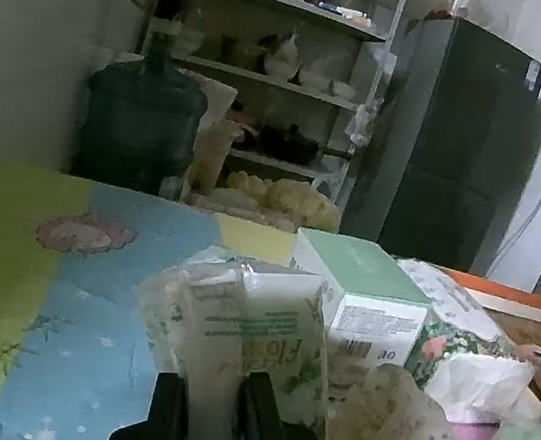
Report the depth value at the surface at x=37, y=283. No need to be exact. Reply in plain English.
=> From the viewpoint of this photo, the surface at x=37, y=283 is 0.3 m away.
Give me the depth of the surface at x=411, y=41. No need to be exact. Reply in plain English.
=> In this image, the depth of the surface at x=411, y=41 is roughly 2.2 m.
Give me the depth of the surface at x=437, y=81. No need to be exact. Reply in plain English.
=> From where the picture was taken, the surface at x=437, y=81 is about 1.9 m away.
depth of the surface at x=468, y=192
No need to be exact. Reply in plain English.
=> The range from the camera to the surface at x=468, y=192 is 2.1 m.
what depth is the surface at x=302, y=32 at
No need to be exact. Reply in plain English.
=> The surface at x=302, y=32 sits 2.2 m from the camera.
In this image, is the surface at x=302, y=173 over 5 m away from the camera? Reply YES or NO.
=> NO
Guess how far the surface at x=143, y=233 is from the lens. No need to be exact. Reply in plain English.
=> The estimated depth of the surface at x=143, y=233 from the camera is 0.4 m.
